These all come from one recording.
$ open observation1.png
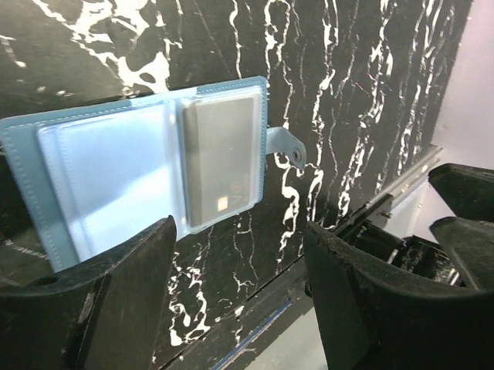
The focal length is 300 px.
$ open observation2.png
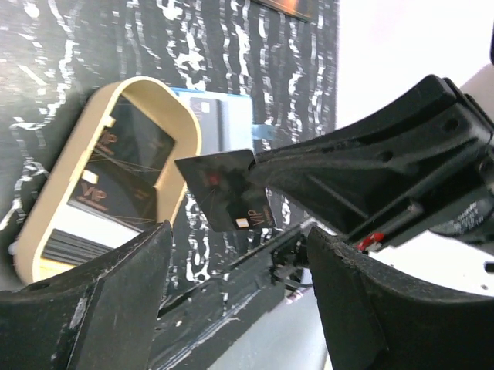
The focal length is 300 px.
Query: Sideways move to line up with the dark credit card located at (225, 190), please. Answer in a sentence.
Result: Measured sideways from the fingers, the position of the dark credit card located at (225, 190) is 0.010 m to the left.
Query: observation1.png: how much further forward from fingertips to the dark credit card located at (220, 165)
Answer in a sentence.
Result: The approach-axis offset between the TCP and the dark credit card located at (220, 165) is 0.062 m.
